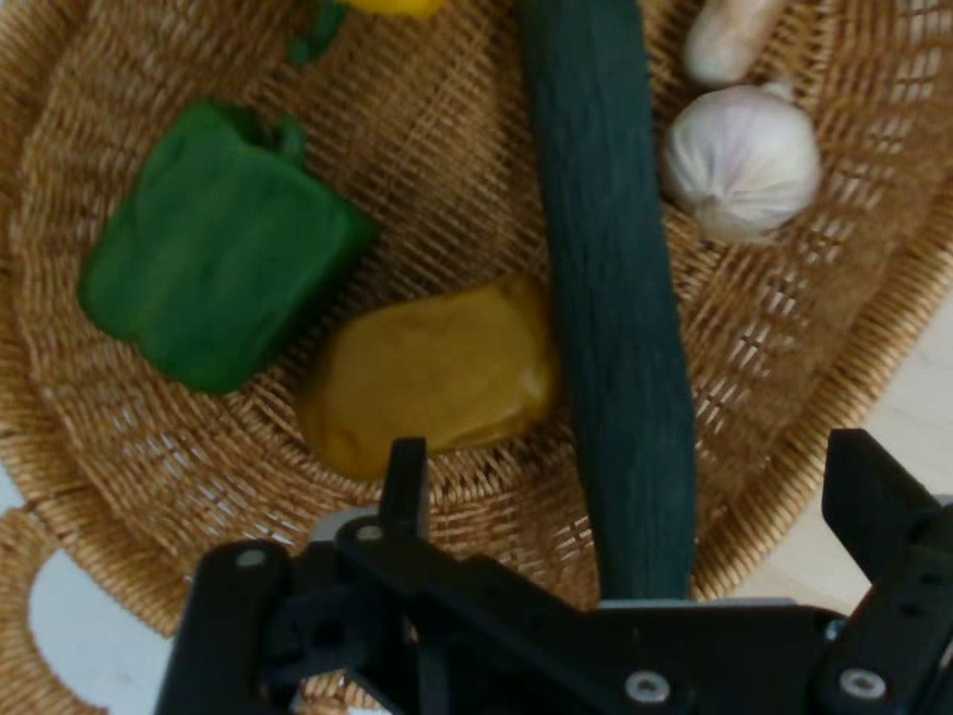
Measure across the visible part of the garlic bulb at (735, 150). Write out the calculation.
True size: about 5.1 cm
Endpoints: (718, 89), (762, 241)
Size in pixels = sqrt((762 - 718)^2 + (241 - 89)^2) = 158 px
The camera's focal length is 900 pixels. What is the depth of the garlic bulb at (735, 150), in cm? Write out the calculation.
Distance = focal length * true size / size in pixels = 900 * 5.1 / 158 = 29.1 cm
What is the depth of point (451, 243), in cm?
32.7
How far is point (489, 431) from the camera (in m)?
0.28
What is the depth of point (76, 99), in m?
0.30
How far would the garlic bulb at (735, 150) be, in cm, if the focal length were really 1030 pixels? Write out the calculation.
Distance = focal length * true size / size in pixels = 1030 * 5.1 / 158 = 33.2 cm
